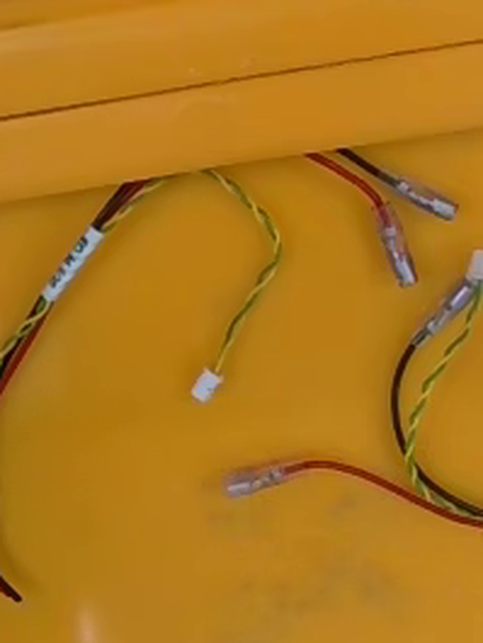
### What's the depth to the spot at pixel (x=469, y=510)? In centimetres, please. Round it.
27 centimetres

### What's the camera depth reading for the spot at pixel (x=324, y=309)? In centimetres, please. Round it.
25 centimetres

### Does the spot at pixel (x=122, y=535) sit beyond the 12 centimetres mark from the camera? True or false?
True

